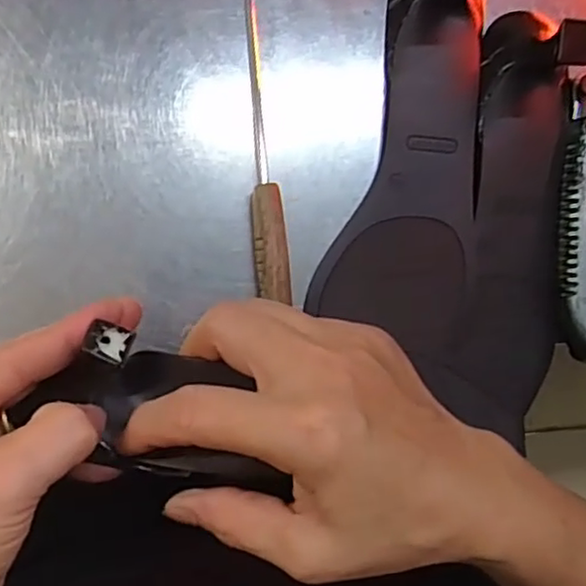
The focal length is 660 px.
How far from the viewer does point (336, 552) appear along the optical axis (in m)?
0.22

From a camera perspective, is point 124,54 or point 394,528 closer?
point 394,528

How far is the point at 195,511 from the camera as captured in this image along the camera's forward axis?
24.6 cm

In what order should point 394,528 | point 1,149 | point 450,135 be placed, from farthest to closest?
point 450,135 → point 1,149 → point 394,528

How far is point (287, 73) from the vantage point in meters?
0.35

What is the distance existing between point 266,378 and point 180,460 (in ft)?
0.19

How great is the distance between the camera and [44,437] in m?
0.22

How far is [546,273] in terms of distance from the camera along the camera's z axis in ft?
1.22

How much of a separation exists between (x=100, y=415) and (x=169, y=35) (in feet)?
0.64

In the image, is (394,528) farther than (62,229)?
No

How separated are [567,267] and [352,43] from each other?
0.17 metres

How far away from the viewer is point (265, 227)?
33.4cm

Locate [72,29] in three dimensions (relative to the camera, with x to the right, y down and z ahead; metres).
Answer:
(-0.108, -0.127, 0.334)

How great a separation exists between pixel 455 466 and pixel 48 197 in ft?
0.75

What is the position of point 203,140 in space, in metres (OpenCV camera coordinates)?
(-0.045, -0.076, 0.342)

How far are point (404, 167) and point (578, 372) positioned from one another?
1.15 m

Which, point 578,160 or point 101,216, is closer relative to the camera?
point 101,216

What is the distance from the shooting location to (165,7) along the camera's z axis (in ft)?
1.13

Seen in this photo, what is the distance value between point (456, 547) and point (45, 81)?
28.1 centimetres

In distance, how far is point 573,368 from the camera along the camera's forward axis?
4.463 ft

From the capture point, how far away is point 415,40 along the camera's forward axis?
360 mm

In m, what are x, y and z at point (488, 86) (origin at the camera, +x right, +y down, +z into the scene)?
(0.104, -0.109, 0.368)

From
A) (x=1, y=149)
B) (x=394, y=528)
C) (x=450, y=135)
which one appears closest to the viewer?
(x=394, y=528)
